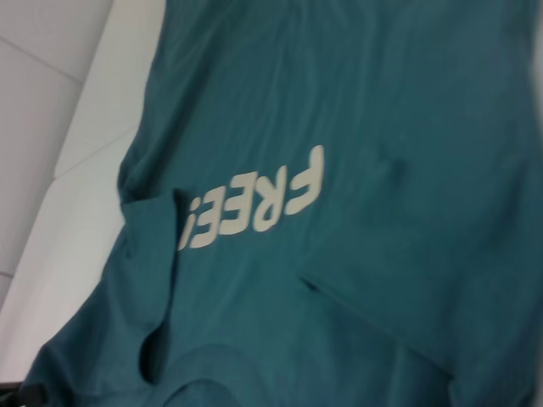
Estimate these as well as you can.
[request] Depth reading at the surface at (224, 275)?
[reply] 15.4in
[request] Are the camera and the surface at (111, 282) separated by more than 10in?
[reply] yes
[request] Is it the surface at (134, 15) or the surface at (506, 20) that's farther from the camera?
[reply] the surface at (134, 15)
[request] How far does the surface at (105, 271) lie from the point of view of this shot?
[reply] 21.2in
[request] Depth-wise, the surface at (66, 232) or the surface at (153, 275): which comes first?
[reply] the surface at (153, 275)
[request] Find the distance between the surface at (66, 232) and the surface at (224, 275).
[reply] 16.5in
